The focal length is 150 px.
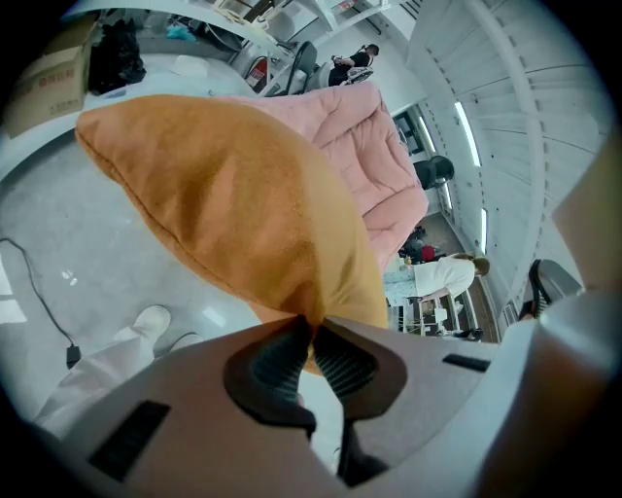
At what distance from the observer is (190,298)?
497 mm

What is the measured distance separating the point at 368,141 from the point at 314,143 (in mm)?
235

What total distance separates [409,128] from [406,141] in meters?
0.532

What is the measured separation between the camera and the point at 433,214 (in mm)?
4385

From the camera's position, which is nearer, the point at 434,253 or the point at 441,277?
the point at 441,277

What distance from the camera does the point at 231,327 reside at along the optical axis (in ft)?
1.945

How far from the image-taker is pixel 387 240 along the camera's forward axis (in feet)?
1.743

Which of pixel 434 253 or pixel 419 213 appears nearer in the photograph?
pixel 419 213

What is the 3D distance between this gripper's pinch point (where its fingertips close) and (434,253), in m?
5.380

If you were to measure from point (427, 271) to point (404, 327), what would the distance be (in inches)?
99.81

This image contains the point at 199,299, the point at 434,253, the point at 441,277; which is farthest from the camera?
the point at 434,253

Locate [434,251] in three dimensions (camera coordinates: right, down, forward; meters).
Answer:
(3.965, 0.121, 3.808)

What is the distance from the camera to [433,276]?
134.6 centimetres

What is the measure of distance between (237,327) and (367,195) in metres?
0.858

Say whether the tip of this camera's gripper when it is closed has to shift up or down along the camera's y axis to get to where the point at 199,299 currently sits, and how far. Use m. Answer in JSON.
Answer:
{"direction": "down", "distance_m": 0.167}

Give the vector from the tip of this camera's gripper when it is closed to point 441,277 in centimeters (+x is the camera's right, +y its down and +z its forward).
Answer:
(144.6, 27.8, 116.4)

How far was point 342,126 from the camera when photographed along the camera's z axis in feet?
1.480

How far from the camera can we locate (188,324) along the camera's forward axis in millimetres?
458

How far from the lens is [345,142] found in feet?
1.667

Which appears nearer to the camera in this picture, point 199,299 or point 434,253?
point 199,299

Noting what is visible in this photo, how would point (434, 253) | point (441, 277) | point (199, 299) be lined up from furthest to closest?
point (434, 253)
point (441, 277)
point (199, 299)

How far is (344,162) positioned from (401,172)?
26.8cm

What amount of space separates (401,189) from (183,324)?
112.7 cm

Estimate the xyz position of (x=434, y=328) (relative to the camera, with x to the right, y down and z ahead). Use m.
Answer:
(2.937, 1.894, 2.550)

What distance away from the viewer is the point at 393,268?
84.33 inches

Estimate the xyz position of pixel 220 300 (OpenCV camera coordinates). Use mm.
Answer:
(-406, 239, 585)
